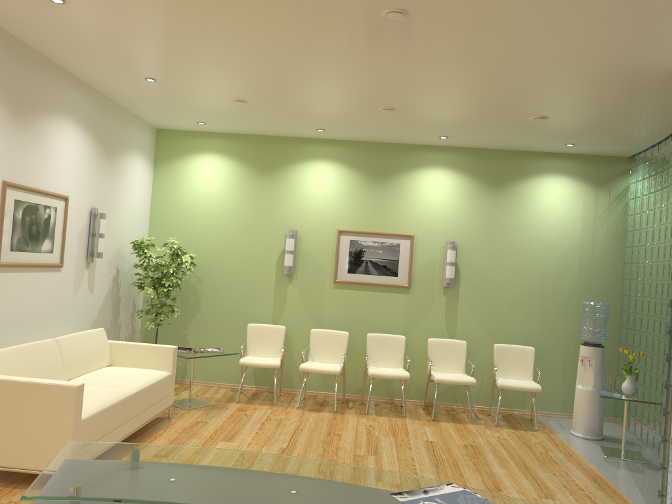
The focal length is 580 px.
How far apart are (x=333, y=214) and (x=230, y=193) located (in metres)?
1.40

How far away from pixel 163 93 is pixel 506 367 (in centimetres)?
509

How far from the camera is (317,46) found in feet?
14.5

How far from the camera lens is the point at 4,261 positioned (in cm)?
477

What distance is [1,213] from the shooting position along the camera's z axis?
15.3 ft

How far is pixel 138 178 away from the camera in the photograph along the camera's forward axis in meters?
7.30

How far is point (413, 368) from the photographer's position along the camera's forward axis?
295 inches

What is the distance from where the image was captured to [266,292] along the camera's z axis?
25.0ft

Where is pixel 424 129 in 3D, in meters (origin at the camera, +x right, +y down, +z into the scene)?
(1.03, -1.42, 6.76)

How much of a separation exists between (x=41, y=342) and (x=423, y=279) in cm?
448

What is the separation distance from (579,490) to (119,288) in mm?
5333

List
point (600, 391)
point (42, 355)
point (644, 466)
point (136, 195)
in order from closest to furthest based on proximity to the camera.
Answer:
point (42, 355) < point (644, 466) < point (600, 391) < point (136, 195)

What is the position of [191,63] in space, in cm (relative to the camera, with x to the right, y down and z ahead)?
(-125, -163, 504)

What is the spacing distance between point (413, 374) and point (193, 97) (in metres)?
4.28

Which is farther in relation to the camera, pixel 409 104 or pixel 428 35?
pixel 409 104

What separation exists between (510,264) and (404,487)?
20.7ft

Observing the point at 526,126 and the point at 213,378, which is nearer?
the point at 526,126

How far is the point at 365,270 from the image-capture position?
7.56 m

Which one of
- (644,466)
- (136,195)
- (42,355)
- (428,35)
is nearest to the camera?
(428,35)

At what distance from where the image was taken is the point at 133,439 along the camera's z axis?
5246 mm

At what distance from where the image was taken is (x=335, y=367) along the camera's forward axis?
682cm

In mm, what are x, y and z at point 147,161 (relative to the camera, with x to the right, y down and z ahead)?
(-2445, -1182, 7567)

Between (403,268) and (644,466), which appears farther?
(403,268)
